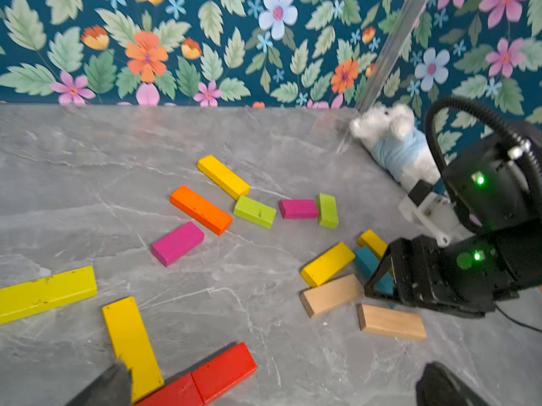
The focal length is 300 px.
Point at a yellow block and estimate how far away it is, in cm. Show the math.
Position in the image: (10, 303)
Edge pixels: (33, 281), (41, 312)
Apparent size = sqrt((41 - 33)^2 + (312 - 281)^2) = 32 px
Physical size: about 3.0 cm
Depth = focal length * physical size / apparent size = 300 * 3.0 / 32 = 28.1 cm
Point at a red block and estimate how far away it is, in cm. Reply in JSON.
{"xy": [232, 366], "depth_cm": 29.4}
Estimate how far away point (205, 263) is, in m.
0.377
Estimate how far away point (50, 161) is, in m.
0.412
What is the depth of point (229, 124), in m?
0.609
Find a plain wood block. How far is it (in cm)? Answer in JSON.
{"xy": [395, 324], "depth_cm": 39.1}
